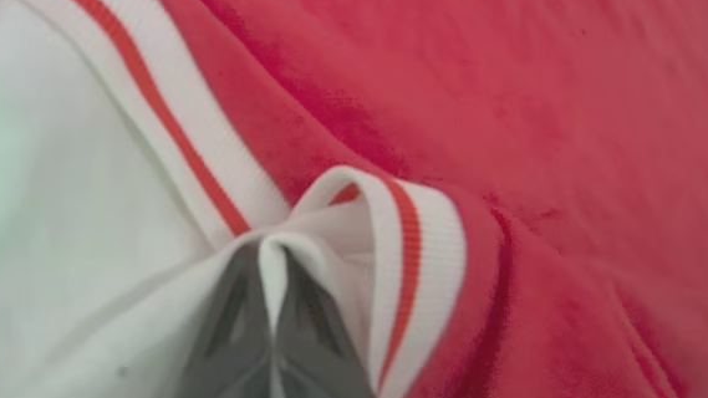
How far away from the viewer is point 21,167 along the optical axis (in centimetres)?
8.1

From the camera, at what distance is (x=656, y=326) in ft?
0.516

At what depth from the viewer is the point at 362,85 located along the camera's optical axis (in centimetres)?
12.1

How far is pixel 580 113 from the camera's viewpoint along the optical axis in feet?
0.575

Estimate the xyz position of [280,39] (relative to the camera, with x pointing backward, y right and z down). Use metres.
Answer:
(-0.113, -0.014, -0.030)

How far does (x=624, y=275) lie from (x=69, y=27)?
139 millimetres

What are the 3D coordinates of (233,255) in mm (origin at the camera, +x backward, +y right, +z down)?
(-88, -18, 8)

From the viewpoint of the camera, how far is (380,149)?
120 mm

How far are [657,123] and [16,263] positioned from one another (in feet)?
0.623

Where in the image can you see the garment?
[433, 5]

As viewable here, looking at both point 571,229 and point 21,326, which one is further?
point 571,229

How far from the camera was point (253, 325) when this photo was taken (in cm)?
7.6

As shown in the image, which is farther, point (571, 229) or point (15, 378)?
point (571, 229)

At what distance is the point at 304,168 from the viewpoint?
0.351ft

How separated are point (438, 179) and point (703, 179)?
12.6 centimetres

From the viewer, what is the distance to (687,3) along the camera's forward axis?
0.252m

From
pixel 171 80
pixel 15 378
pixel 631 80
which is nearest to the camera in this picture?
pixel 15 378

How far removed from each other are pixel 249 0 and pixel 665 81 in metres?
0.161
